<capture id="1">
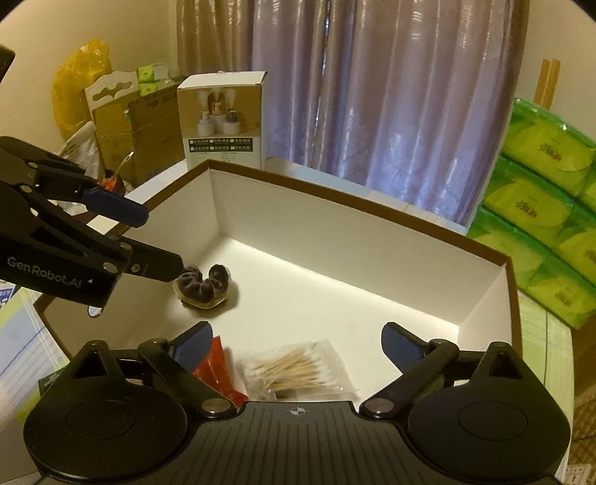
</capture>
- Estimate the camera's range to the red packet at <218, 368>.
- 22.4 cm
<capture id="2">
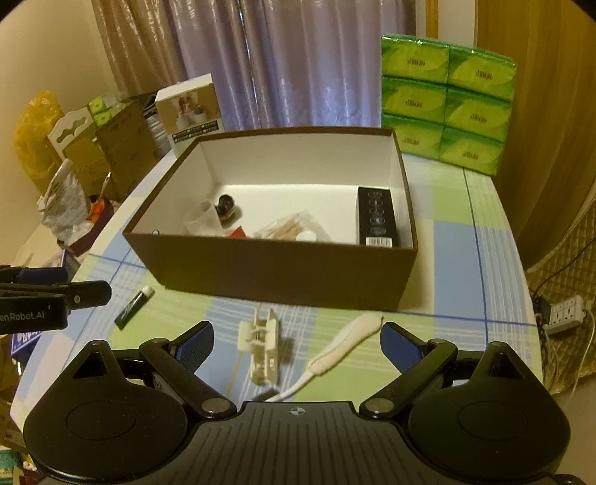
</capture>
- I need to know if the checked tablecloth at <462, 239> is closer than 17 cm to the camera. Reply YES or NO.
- NO
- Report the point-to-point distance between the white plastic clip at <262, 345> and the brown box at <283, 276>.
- 7.8 cm
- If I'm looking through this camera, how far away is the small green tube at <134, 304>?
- 36.9 cm
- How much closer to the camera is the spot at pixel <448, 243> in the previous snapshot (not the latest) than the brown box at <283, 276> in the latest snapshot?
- 7.3 cm
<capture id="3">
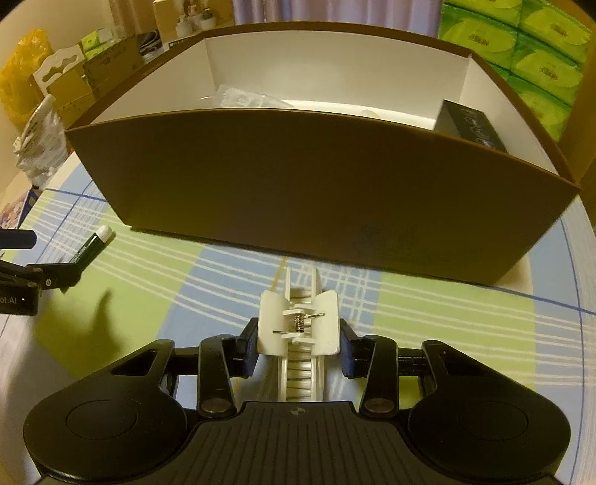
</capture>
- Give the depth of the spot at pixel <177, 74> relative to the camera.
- 24.7 cm
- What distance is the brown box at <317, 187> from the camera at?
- 14.6 cm
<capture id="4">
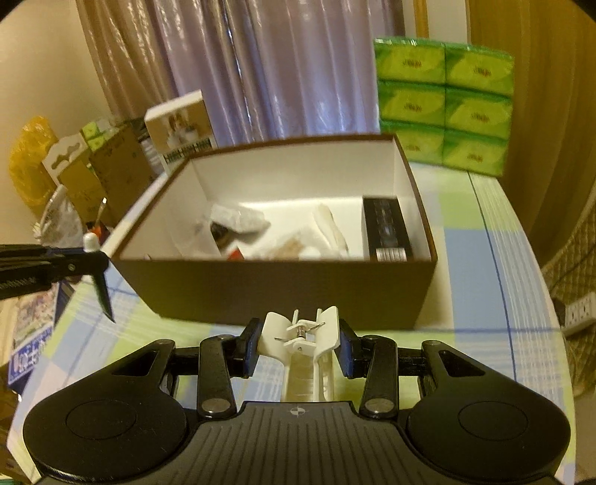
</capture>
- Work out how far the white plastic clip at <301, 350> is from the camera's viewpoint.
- 12.6 cm
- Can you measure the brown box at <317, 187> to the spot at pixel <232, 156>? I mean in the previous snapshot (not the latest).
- 4.8 cm
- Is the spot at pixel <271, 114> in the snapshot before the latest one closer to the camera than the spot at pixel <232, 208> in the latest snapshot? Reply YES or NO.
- YES
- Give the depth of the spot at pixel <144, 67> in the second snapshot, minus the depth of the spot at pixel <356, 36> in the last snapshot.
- 32.5 cm
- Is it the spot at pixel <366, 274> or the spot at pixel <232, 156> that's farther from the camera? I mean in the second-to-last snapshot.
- the spot at pixel <366, 274>
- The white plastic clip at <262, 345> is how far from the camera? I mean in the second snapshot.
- 28.0 cm
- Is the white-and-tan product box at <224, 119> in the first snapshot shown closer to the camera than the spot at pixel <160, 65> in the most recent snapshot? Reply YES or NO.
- YES
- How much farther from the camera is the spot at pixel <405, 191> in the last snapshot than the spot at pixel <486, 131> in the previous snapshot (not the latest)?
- 15.9 cm
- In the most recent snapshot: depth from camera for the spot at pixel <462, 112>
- 39.0 cm
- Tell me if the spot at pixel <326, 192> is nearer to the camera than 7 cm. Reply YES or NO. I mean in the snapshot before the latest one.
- NO
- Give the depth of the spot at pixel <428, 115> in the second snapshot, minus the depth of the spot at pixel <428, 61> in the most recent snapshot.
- 8.9 cm
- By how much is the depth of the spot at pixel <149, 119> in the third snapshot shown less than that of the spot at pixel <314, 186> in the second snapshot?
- 37.0 cm
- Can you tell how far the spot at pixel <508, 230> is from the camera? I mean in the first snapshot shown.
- 31.0 cm
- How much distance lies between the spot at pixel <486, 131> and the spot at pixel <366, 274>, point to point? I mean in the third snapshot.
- 15.6 cm
